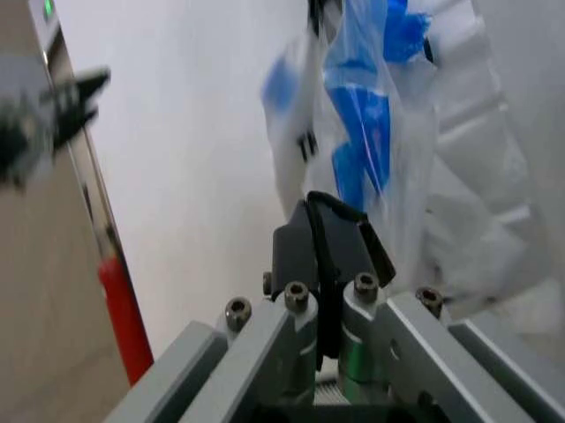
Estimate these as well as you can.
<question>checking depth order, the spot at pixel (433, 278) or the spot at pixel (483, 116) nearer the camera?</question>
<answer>the spot at pixel (483, 116)</answer>
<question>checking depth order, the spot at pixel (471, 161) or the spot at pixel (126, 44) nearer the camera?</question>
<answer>the spot at pixel (471, 161)</answer>
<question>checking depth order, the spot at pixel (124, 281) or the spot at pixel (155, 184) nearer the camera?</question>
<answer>the spot at pixel (155, 184)</answer>
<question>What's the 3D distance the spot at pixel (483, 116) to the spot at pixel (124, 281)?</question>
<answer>95.4 centimetres</answer>
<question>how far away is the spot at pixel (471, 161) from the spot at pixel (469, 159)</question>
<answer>0.3 centimetres</answer>
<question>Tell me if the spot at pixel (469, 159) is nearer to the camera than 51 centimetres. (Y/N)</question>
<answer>Y</answer>
